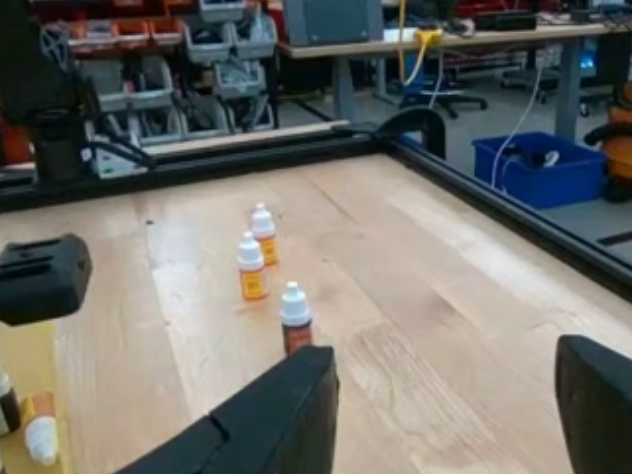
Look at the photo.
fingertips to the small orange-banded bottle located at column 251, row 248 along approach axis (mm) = 339
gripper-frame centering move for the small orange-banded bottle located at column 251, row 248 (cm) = left 11, then down 11
